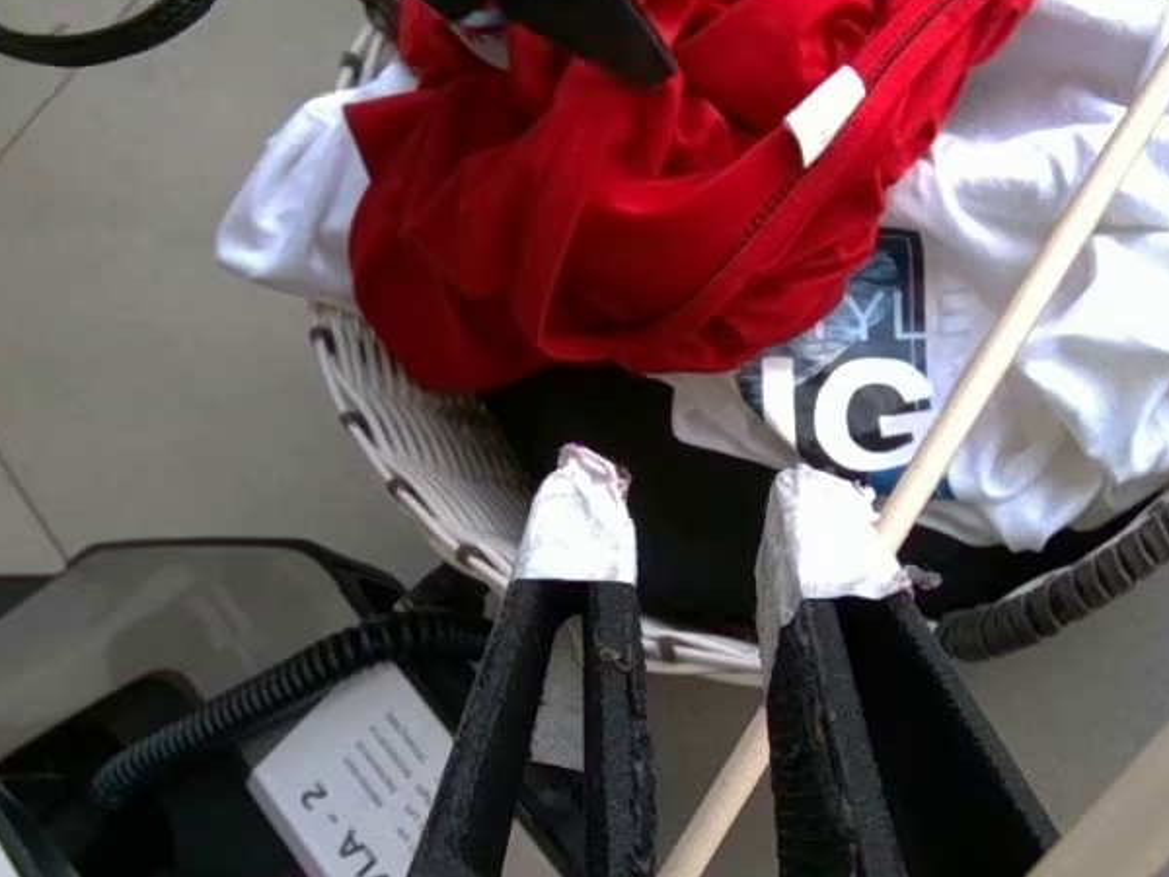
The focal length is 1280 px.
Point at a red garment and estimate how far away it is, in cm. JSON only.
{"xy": [597, 221], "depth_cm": 37.4}
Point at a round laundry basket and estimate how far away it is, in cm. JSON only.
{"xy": [433, 439], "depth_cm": 51.9}
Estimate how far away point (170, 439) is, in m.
0.94
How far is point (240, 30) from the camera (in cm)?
95.8
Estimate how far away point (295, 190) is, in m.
0.51
